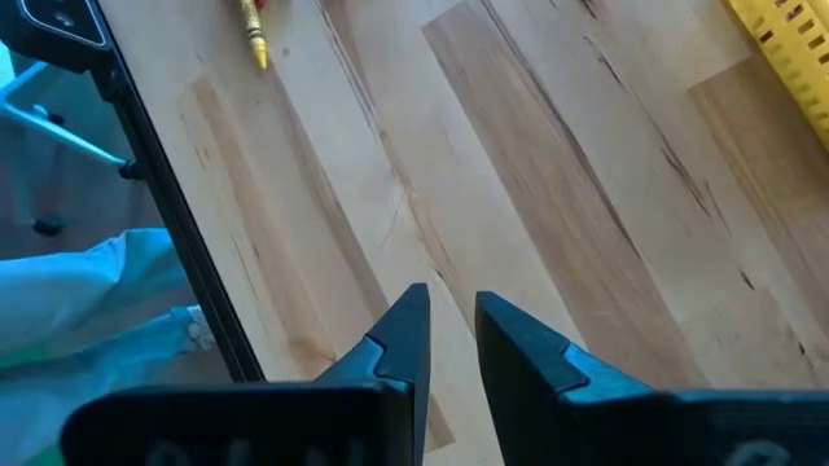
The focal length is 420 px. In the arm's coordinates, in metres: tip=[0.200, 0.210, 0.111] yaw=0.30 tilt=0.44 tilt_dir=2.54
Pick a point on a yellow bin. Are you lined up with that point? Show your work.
Yellow bin: at (786, 23)
Going straight down, the gripper lands at: (505, 264)
Error right in the picture ≈ 0.114 m
Error up in the picture ≈ 0.103 m
Picture right, in the arm's axes = (cos(yaw), sin(yaw)) = (cos(0.30), sin(0.30)) = (0.955, 0.296)
Picture up, in the arm's axes = (-sin(yaw), cos(yaw)) = (-0.296, 0.955)
Move = error right × picture right + error up × picture up = 0.114 × (0.955, 0.296) + 0.103 × (-0.296, 0.955) = (0.078, 0.132) m
New position = tip + move = (0.200, 0.210) + (0.078, 0.132) = (0.278, 0.342) m
Length of the move = √(0.078² + 0.132²) = 0.153 m
Lined up (within 0.02 m)? 0.153 ≥ 0.02, so no
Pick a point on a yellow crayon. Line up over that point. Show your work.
Yellow crayon: at (261, 39)
Going straight down, the gripper lands at: (505, 264)
Error right in the picture ≈ -0.146 m
Error up in the picture ≈ 0.133 m
Picture right, in the arm's axes = (cos(yaw), sin(yaw)) = (cos(0.30), sin(0.30)) = (0.955, 0.296)
Picture up, in the arm's axes = (-sin(yaw), cos(yaw)) = (-0.296, 0.955)
Move = error right × picture right + error up × picture up = -0.146 × (0.955, 0.296) + 0.133 × (-0.296, 0.955) = (-0.179, 0.084) m
New position = tip + move = (0.200, 0.210) + (-0.179, 0.084) = (0.021, 0.294) m
Length of the move = √((-0.179)² + 0.084²) = 0.198 m
Lined up before the move (within 0.02 m)? 0.198 ≥ 0.02, so no
